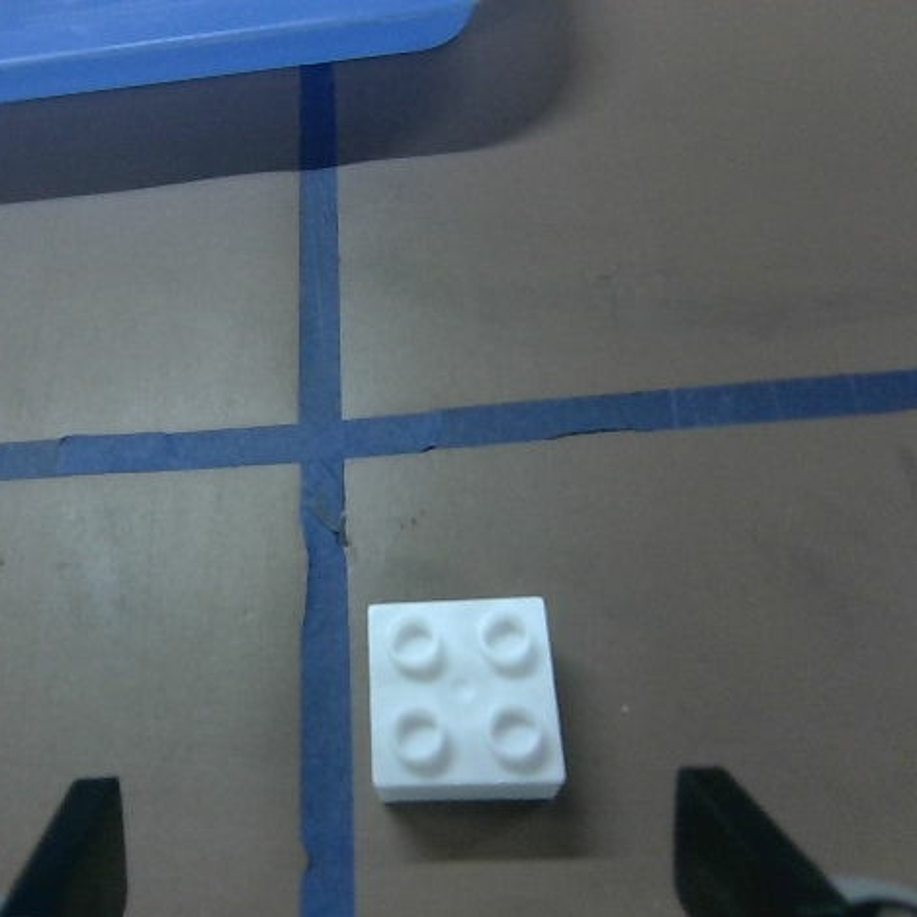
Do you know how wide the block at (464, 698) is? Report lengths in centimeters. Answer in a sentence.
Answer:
Side to side, the width of the block at (464, 698) is about 3.1 cm.
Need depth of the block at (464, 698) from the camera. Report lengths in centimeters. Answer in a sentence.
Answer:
Along the camera's viewing axis, the block at (464, 698) is 15.7 cm out.
